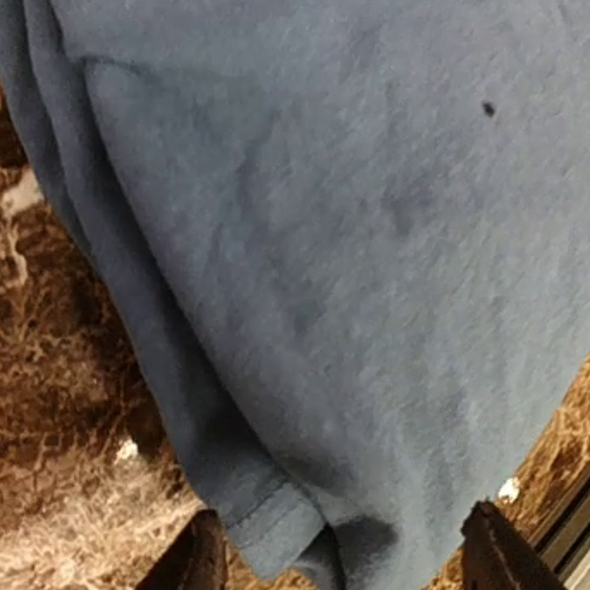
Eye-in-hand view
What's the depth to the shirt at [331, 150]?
13.1 cm.
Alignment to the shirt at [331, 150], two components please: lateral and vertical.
Move 0.3 cm left and 4.8 cm up to align with the shirt at [331, 150].
